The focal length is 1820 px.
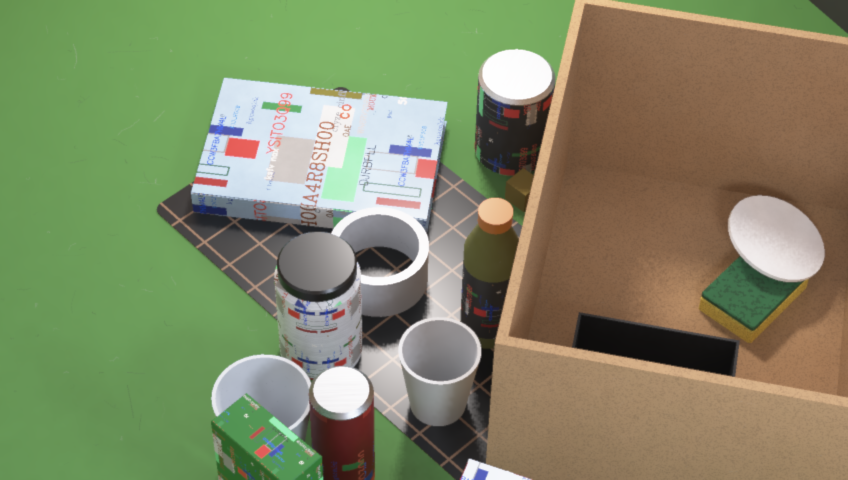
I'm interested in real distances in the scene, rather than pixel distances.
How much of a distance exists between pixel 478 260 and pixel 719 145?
1.011 ft

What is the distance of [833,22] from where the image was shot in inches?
77.00

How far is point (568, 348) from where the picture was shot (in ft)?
4.602

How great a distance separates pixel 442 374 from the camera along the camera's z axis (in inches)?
64.55

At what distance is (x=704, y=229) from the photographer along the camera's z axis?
5.786 feet

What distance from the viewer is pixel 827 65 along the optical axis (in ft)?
5.390

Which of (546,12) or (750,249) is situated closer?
(750,249)

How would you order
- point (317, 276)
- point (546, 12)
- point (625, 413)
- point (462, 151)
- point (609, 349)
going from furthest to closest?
point (546, 12) > point (462, 151) > point (609, 349) > point (317, 276) > point (625, 413)

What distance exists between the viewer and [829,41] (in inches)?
63.82

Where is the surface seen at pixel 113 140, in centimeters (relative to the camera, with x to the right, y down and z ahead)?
(-31.2, -10.0, 183.2)

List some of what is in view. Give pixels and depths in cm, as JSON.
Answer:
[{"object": "sponge", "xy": [747, 299], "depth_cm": 167.7}, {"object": "block", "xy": [519, 189], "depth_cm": 176.5}]

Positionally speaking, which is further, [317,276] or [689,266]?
[689,266]

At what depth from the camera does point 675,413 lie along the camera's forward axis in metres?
1.425

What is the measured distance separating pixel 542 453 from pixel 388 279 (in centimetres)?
24.6

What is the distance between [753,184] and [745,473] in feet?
1.317

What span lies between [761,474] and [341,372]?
13.72 inches

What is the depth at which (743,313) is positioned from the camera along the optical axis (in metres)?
1.667

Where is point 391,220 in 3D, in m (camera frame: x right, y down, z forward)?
(-0.031, -0.018, 1.715)
